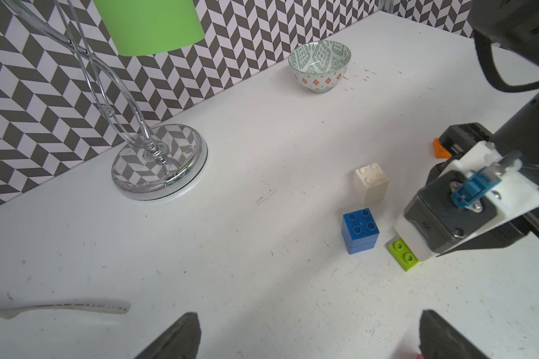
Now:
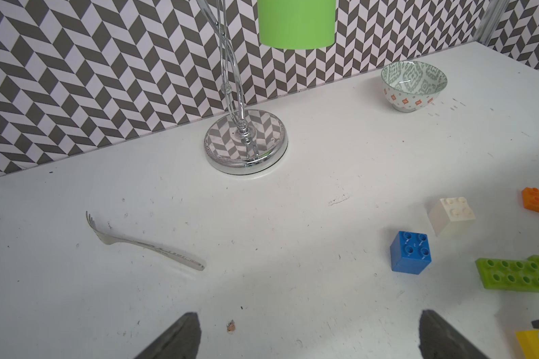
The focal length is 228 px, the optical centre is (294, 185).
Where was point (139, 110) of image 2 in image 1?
[29, 156]
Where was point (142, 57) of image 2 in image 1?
[9, 95]
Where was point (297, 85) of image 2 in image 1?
[212, 89]
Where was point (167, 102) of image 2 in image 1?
[61, 140]
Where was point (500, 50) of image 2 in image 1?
[404, 15]
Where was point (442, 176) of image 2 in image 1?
[361, 146]
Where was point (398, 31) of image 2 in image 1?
[302, 14]
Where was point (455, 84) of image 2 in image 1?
[363, 55]
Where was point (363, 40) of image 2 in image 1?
[269, 29]
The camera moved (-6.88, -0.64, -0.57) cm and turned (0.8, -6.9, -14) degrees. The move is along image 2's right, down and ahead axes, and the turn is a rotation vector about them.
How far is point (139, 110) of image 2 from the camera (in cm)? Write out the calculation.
Match in image 1: (29, 156)
Lens distortion: small
Without the rotation = (29, 156) rotated by (-0.8, 6.9, 14) degrees = (98, 110)
Shift in x = 98 − 139 = -41 px
Pixels from centre = 98 − 294 = -196 px
Depth = (focal length × move right − pixels from centre × move ahead) ÷ shift = (228 × (-6.88) − (-196) × (-0.57)) ÷ (-41) = (-1568.64 − 111.72) ÷ (-41) = -1680.36 ÷ (-41) = 41.0 cm
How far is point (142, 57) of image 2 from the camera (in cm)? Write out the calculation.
Match in image 1: (9, 95)
Lens distortion: small, but non-square pixels can throw off triangulation
Depth ≈ 36.5 cm
